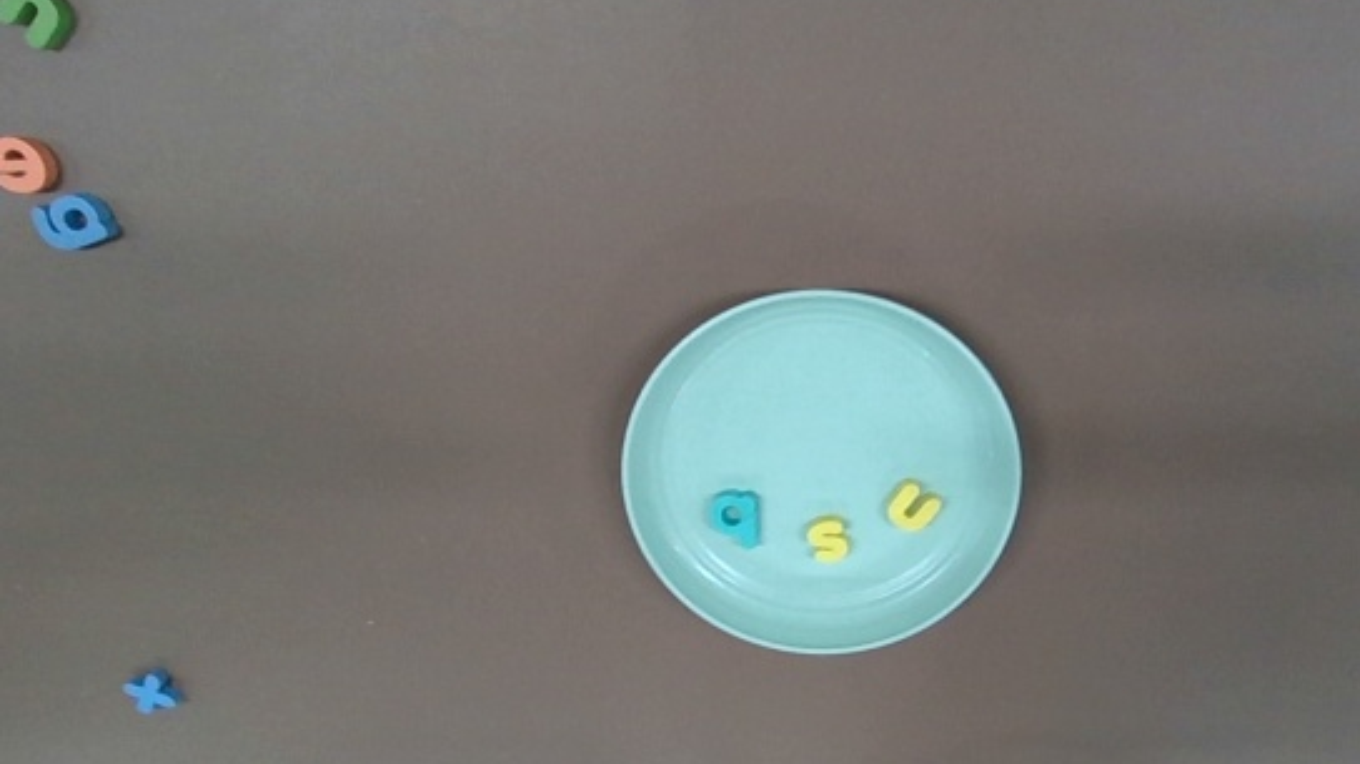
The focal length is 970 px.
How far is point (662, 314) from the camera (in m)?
0.48
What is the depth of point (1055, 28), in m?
0.42
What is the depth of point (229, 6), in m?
0.43
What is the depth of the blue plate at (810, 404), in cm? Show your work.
Actual size ≈ 20.1 cm
Edge pixels: (622, 472), (1020, 472)
Size in the image = 1020 − 622 = 398 px
Depth = focal length × actual size ÷ size in the image = 970 × 20.1 ÷ 398 = 49.0 cm
